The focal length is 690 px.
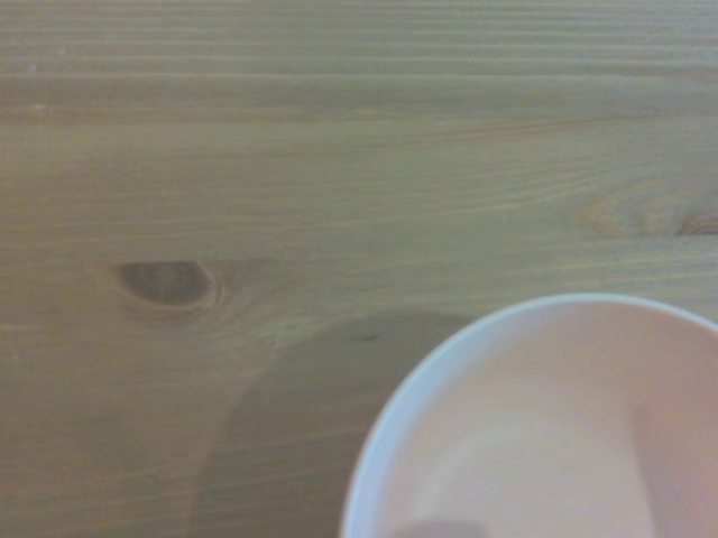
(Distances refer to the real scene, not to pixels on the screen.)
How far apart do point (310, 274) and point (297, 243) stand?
0.011 metres

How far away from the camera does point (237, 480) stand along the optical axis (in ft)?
0.647

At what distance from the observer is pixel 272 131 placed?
0.233 meters

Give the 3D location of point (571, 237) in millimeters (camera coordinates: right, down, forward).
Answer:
(73, -12, 237)

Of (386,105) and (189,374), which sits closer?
(189,374)

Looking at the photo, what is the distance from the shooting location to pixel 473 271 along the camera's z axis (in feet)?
0.746

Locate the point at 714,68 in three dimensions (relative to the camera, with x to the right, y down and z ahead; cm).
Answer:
(13.7, -7.9, 26.8)

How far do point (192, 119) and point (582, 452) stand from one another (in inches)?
6.45

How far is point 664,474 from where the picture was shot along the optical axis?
211mm

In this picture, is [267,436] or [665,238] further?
[665,238]

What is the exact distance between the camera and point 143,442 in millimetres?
197

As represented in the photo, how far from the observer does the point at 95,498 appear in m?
0.191

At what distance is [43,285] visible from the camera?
207 millimetres

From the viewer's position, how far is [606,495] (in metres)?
0.210

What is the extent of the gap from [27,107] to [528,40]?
177 mm

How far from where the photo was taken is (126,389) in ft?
0.657

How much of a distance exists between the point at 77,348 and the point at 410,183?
117mm

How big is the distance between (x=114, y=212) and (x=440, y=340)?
0.110 meters

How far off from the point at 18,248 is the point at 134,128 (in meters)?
0.052

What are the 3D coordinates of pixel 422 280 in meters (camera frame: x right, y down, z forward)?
(0.021, 0.003, 0.224)
